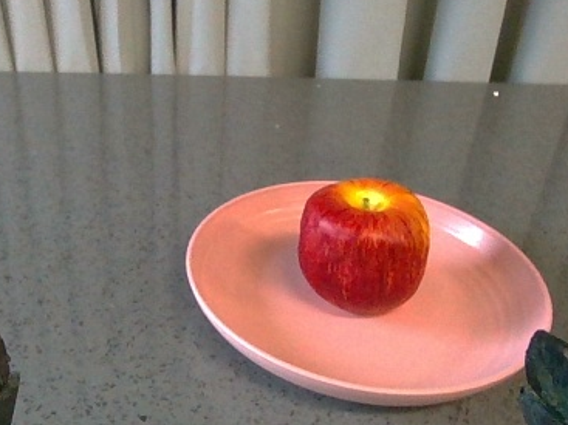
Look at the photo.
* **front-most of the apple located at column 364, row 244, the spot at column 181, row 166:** the apple located at column 364, row 244
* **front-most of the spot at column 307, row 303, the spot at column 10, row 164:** the spot at column 307, row 303
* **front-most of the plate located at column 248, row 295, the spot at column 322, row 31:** the plate located at column 248, row 295
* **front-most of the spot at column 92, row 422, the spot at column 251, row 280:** the spot at column 92, row 422
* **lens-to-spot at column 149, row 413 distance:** 28 cm
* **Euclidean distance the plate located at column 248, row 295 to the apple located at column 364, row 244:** 8 cm
